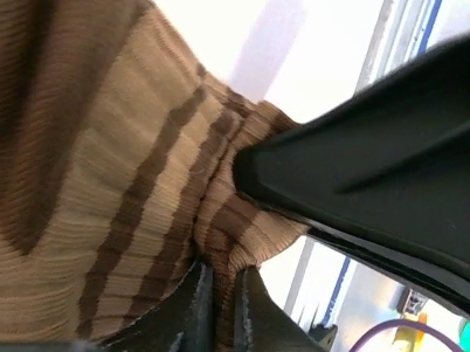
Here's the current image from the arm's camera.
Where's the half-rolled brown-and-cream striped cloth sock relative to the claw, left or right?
left

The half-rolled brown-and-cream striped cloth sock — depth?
about 0.092 metres

